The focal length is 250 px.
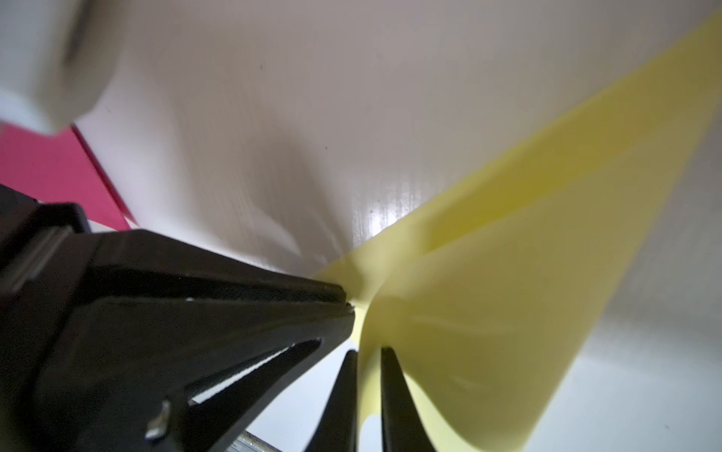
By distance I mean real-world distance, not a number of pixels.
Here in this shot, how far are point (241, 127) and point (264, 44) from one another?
0.097ft

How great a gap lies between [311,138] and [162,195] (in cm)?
10.3

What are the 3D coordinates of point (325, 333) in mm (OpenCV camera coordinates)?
(-16, 41, 100)

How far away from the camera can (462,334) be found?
0.097 m

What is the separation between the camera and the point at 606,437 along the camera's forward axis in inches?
3.73

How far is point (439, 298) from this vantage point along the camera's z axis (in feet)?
0.311

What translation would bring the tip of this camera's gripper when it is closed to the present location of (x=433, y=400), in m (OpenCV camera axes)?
(0.029, 0.023, 0.017)

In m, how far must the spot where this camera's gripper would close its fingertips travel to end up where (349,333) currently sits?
0.022

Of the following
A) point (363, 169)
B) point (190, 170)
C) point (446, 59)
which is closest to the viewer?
point (446, 59)

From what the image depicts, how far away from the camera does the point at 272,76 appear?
0.085m

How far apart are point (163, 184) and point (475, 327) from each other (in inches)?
6.32

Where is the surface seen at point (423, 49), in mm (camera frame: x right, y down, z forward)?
(15, -42, 66)

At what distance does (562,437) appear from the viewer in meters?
0.102

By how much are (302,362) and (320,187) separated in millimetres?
65

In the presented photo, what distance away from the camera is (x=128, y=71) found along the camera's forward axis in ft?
0.353

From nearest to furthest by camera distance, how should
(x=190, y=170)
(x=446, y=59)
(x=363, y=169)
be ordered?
(x=446, y=59)
(x=363, y=169)
(x=190, y=170)

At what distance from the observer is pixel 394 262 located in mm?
98

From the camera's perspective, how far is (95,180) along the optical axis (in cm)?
15.2

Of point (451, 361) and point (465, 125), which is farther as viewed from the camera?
point (451, 361)

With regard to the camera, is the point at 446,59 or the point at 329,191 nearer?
the point at 446,59

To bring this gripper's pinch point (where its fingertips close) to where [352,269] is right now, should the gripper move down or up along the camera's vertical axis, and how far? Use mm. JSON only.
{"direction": "up", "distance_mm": 32}

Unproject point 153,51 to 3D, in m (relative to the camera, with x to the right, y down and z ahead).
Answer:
(-0.082, -0.062, 0.098)

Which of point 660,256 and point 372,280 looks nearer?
point 660,256

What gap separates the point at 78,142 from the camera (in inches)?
5.64

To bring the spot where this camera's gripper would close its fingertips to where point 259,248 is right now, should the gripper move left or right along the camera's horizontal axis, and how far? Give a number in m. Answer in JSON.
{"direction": "left", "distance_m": 0.052}

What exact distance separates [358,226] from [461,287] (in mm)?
43

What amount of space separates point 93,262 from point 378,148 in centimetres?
8.3
